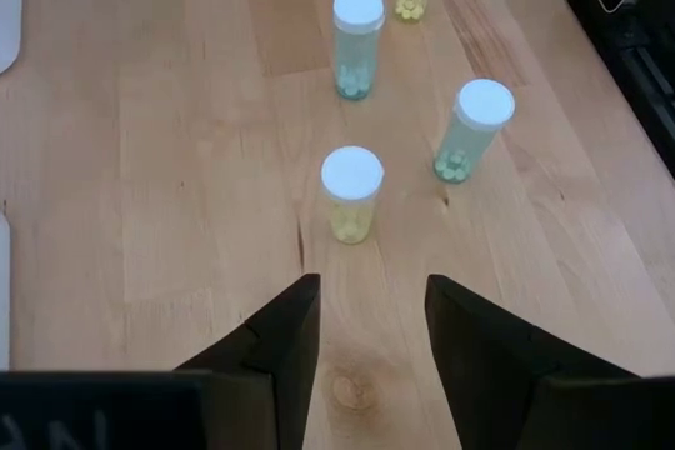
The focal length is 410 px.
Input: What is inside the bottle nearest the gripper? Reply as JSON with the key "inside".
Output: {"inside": "small round pieces"}
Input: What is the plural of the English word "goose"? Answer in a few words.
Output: Geese
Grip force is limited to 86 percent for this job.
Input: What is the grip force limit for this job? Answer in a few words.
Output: 86 percent
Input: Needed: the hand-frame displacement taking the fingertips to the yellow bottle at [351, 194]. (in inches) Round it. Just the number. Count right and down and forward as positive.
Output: 0, 0, 3
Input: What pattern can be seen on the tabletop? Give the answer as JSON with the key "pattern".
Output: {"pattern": "wood grain"}
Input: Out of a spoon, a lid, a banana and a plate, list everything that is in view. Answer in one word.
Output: Lid
